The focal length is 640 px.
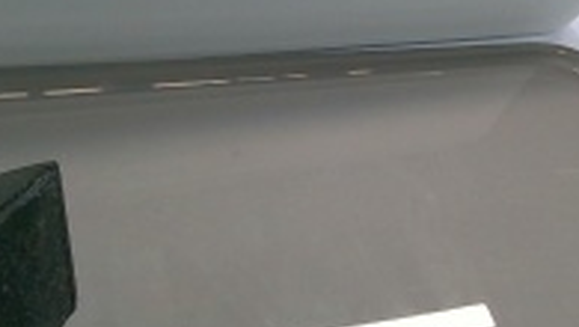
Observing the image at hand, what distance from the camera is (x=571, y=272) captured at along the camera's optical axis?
18.1 centimetres

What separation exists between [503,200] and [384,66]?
0.190 feet

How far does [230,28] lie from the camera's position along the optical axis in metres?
0.185

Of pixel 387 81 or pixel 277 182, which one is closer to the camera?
pixel 277 182

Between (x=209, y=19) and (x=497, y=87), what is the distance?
10.7cm

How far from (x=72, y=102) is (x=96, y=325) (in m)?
0.062

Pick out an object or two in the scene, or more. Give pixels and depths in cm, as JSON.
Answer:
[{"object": "tray", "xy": [289, 188], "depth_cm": 17.3}]

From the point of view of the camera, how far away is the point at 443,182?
0.190 metres

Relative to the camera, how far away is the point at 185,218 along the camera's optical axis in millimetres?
158

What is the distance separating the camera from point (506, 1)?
9.05 inches

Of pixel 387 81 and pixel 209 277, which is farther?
pixel 387 81

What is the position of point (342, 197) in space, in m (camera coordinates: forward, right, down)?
(0.176, 0.015, 0.009)

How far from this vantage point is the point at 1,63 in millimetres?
164

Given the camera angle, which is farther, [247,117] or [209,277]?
[247,117]

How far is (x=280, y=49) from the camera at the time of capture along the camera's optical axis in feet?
0.662

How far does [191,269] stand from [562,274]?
106mm

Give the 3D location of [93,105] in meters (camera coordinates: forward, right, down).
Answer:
(0.171, -0.051, -0.015)

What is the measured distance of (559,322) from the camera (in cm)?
16.8
